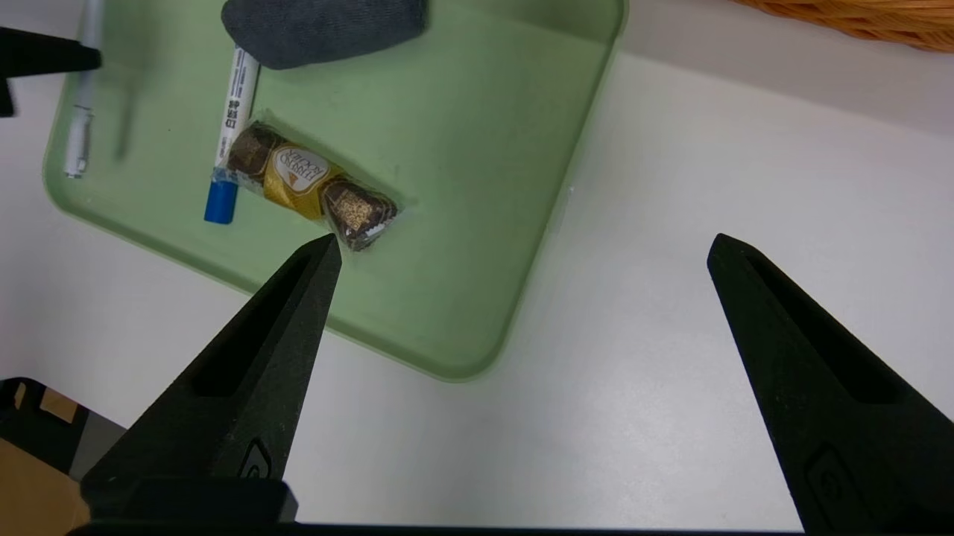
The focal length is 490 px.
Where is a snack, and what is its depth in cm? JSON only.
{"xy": [273, 166], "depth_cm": 29.9}
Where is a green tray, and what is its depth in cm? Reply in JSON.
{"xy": [449, 114], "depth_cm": 31.2}
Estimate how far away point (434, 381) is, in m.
0.317
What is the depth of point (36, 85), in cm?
38.2
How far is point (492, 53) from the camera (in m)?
0.306
